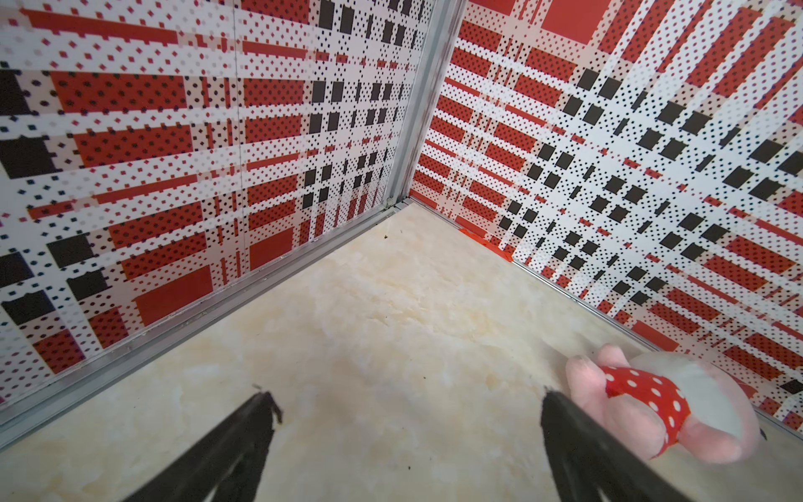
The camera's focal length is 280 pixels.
Question: How far does the TCP still need to travel forward to reach the level of the pink plush toy (inches)? Number only.
Answer: 4.6

Question: Would a move to the left bring the gripper in line with the pink plush toy? Write 1 for yes and 0 for no.
Answer: 0

